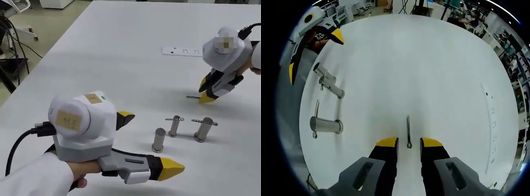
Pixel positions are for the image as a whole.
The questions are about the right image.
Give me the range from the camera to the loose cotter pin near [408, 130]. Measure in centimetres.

about 12.8 centimeters

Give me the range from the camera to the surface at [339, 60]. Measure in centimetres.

about 16.1 centimeters

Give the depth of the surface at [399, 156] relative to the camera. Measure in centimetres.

about 11.3 centimeters

